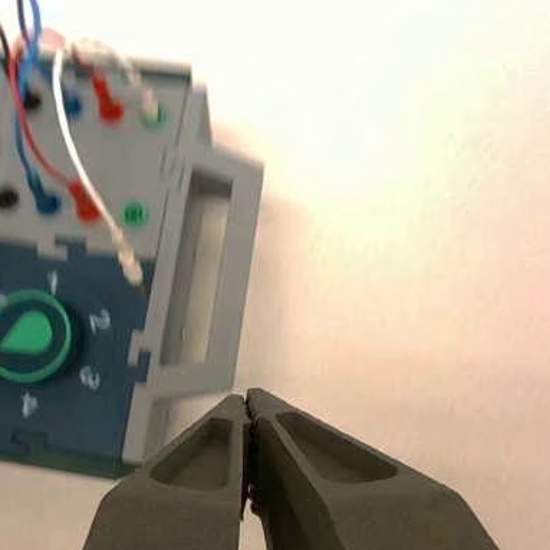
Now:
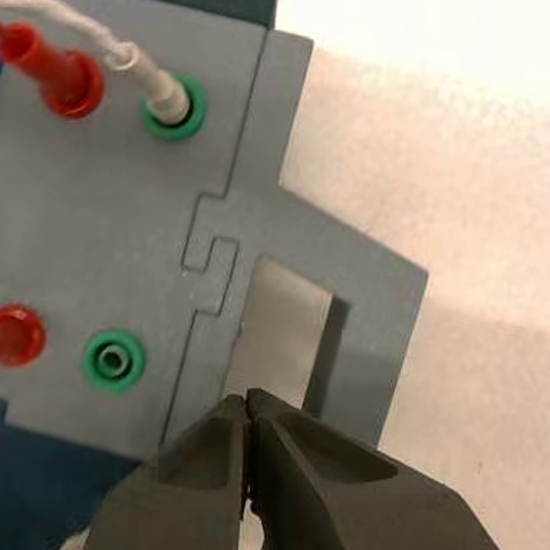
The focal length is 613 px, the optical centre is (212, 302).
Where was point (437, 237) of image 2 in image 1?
[301, 208]
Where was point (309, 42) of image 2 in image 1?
[205, 86]
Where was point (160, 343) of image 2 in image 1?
[154, 206]
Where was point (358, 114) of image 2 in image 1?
[251, 152]
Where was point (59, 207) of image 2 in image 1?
[108, 156]
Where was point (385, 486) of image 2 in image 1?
on the gripper
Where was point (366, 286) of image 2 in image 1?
[240, 173]
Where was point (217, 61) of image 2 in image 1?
[170, 97]
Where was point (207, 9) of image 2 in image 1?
[164, 79]
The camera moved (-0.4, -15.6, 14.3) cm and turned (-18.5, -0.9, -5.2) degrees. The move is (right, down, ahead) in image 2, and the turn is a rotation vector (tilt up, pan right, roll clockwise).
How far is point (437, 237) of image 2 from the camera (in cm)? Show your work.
In image 1: (301, 208)
Lens distortion: small
Corrected for the turn = (301, 208) rotated by (18.5, 0.9, 5.2) degrees = (340, -3)
Parallax in y = -3 - 237 = -240 px
Pixels from centre = -3 - 302 = -305 px
Depth = (focal length × move down - pixels from centre × move ahead) / parallax = (613 × (-15.6) - (-305) × 14.3) / (-240) = (-9562.8 - (-4361.5)) / (-240) = -5201.3 / (-240) = 21.7 cm
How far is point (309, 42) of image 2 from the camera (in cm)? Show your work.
In image 1: (205, 86)
Lens distortion: small
Corrected for the turn = (205, 86) rotated by (18.5, 0.9, 5.2) degrees = (248, -174)
Parallax in y = -174 - 42 = -216 px
Pixels from centre = -174 - 302 = -476 px
Depth = (focal length × move down - pixels from centre × move ahead) / parallax = (613 × (-15.6) - (-476) × 14.3) / (-216) = (-9562.8 - (-6806.8)) / (-216) = -2756 / (-216) = 12.8 cm
